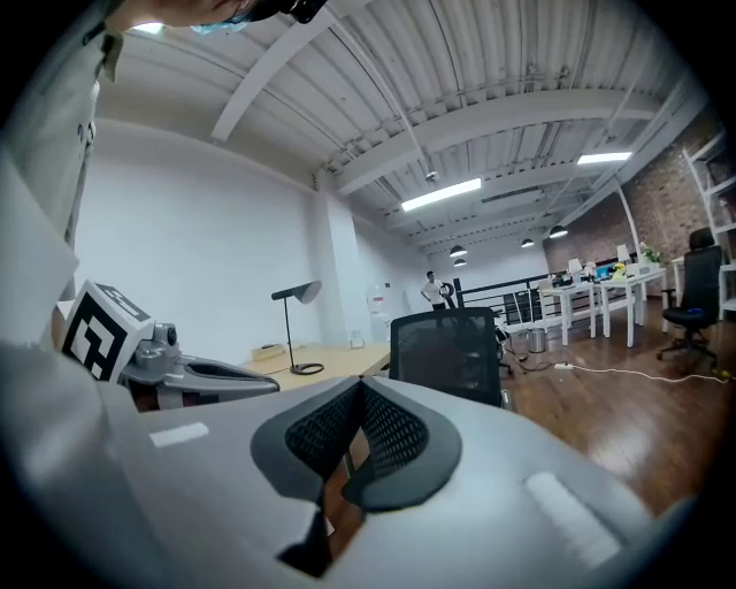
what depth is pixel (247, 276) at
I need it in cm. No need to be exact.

134

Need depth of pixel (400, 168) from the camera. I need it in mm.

2356

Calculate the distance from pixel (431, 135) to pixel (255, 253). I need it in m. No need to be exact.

2.22

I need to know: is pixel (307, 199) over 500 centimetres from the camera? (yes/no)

No.

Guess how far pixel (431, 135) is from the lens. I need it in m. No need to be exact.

1.46

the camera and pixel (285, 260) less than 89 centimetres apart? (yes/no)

No.

